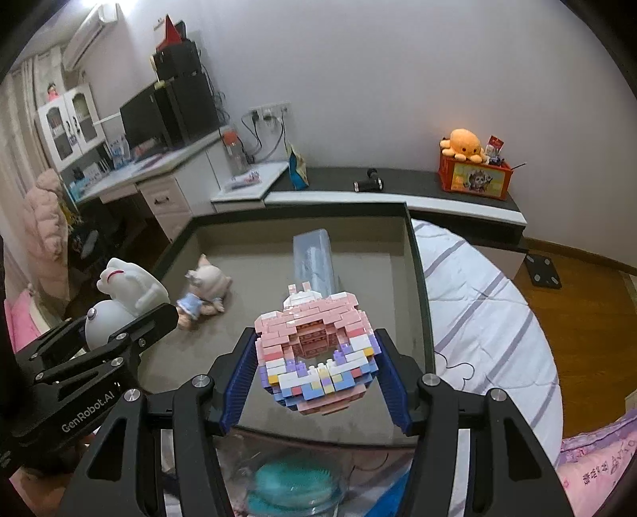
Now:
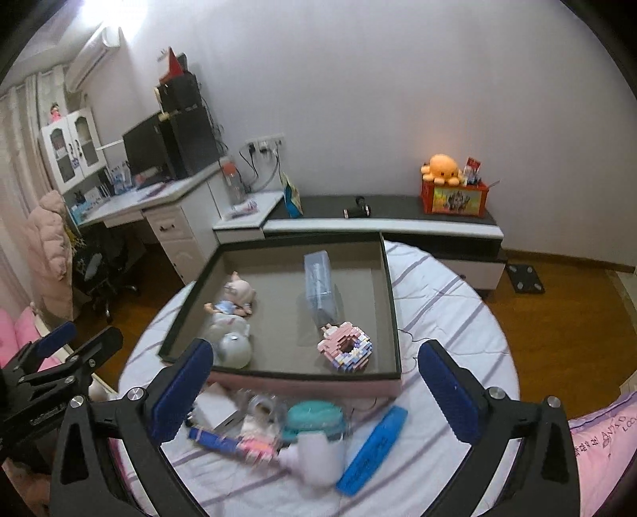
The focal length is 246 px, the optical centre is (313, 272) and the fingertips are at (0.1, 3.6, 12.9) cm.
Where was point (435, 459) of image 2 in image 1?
out of view
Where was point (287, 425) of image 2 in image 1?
[255, 491]
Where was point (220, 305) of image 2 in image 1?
[183, 300]
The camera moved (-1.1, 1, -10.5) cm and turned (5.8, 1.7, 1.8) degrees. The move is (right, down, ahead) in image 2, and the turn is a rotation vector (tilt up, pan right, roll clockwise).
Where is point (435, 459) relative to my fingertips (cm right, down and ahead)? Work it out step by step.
Match in image 1: out of view, so can't triangulate
Estimated depth ≈ 16.2 cm
Right of the camera ≈ 11.6 cm
Down from the camera ≈ 17.9 cm
From the fingertips = (right, down, depth) - fingertips = (11.6, 17.9, 16.2) - (0.1, 3.6, 12.9) = (11.5, 14.3, 3.3) cm
Between the fingers? no
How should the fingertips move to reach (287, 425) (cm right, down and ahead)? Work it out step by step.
Match in image 1: (255, 491)
Lens distortion: too large to triangulate
Estimated depth ≈ 19.9 cm
Right of the camera ≈ -2.5 cm
Down from the camera ≈ 14.4 cm
From the fingertips = (right, down, depth) - fingertips = (-2.5, 14.4, 19.9) - (0.1, 3.6, 12.9) = (-2.6, 10.8, 7.0) cm
Between the fingers? no
